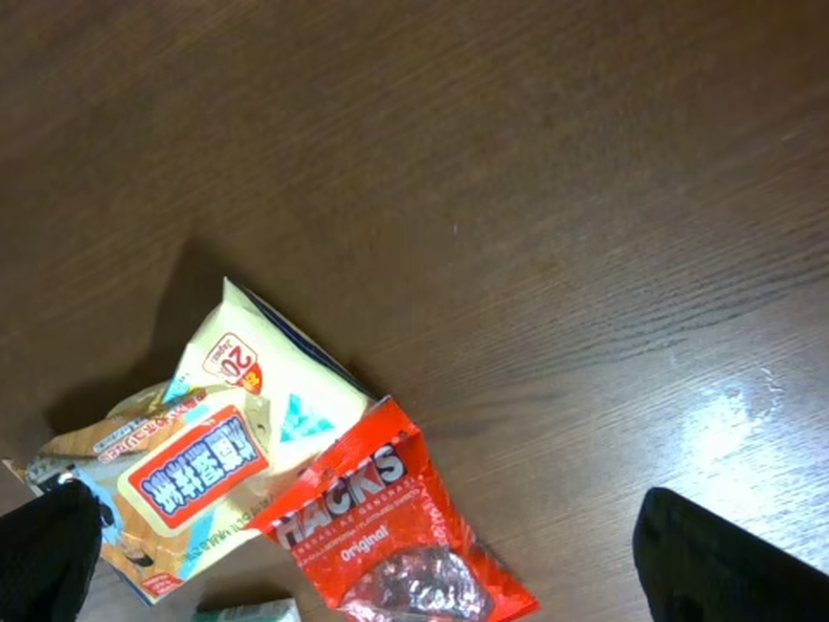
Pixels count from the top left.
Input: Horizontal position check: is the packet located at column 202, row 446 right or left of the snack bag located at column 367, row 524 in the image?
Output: left
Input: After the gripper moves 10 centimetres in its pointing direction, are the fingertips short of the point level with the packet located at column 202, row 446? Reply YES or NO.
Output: YES.
